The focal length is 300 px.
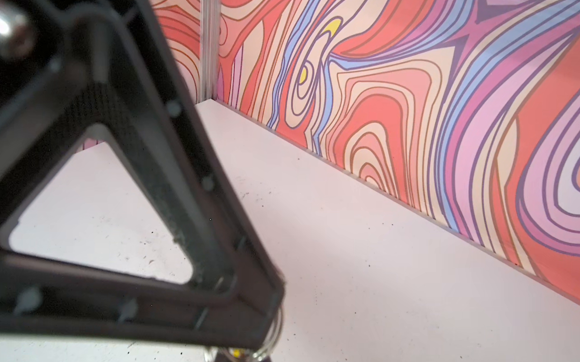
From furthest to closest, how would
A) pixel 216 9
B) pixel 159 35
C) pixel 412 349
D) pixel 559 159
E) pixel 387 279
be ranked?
pixel 216 9 > pixel 559 159 > pixel 387 279 > pixel 412 349 > pixel 159 35

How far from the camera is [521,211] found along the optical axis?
0.565 m

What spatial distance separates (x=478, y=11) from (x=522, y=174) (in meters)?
0.241

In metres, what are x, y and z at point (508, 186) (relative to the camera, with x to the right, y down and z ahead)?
(0.342, 0.010, 0.563)

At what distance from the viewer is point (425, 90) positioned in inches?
22.55

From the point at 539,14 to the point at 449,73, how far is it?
0.369 feet

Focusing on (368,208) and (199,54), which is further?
(199,54)

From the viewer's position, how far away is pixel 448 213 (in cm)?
62.7

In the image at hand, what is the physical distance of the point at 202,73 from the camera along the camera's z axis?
2.602 feet

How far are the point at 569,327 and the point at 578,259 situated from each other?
107 mm

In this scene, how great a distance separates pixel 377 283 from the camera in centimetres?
47.6

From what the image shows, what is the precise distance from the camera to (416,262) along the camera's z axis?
1.724ft

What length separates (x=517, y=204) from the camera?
566 mm

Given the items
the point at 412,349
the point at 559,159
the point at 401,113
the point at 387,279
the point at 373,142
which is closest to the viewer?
the point at 412,349

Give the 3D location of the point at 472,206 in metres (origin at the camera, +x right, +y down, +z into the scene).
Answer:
(0.312, 0.045, 0.602)

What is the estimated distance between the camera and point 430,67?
0.557 metres

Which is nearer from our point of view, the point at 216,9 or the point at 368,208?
the point at 368,208

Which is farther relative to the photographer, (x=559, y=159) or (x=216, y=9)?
(x=216, y=9)

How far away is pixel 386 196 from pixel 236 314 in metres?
0.615

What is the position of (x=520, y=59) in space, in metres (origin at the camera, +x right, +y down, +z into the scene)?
(0.313, -0.158, 0.499)

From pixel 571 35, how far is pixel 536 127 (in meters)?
0.112

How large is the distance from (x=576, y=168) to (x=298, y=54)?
0.481 metres

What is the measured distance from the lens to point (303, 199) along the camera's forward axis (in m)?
0.582
